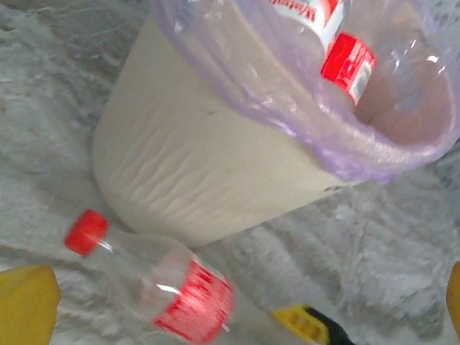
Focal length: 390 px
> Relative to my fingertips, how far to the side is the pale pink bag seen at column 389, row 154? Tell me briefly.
Best guess: 0.083 m to the right.
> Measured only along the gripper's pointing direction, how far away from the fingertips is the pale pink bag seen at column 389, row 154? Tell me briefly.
0.137 m forward.
